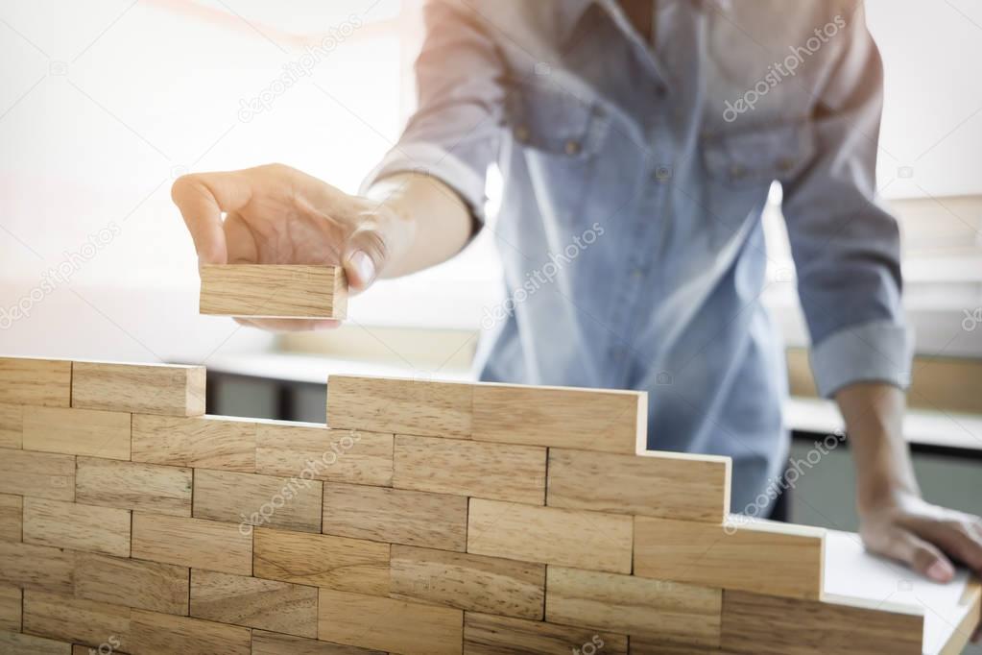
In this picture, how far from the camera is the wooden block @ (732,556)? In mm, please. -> 386 millimetres
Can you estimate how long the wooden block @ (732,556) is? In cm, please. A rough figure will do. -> 7 centimetres
